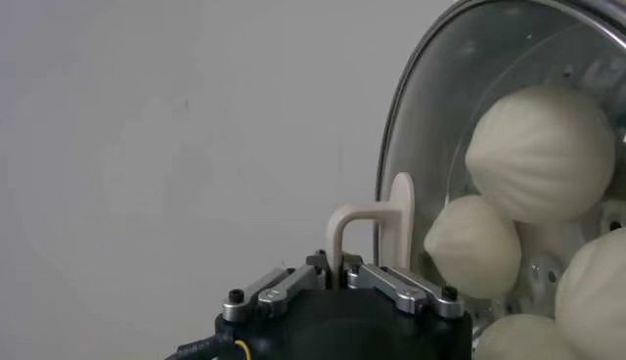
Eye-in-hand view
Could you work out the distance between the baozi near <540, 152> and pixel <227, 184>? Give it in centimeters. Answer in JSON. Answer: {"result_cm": 38.5}
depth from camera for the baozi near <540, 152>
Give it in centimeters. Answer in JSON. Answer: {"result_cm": 16.7}
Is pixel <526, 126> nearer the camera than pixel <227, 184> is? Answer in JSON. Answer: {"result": true}
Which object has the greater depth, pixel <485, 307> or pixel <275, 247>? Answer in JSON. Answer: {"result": "pixel <275, 247>"}
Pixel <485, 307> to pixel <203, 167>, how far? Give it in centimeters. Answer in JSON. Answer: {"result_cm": 37.9}
